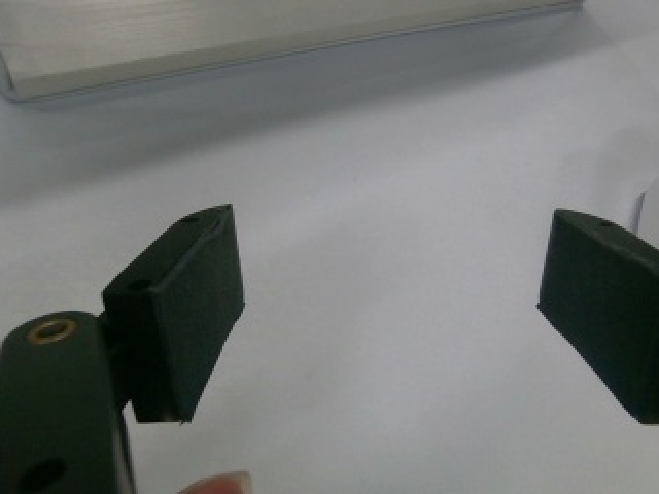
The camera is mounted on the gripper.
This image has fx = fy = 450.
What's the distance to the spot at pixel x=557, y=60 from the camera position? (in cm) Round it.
31 centimeters
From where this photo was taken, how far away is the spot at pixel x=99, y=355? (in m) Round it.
0.07 meters
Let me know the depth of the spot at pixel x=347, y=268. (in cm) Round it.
19 centimeters
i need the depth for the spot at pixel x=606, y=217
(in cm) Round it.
25 centimeters
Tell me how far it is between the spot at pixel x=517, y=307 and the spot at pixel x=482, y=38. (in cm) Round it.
19 centimeters
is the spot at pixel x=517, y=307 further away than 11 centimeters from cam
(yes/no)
Yes
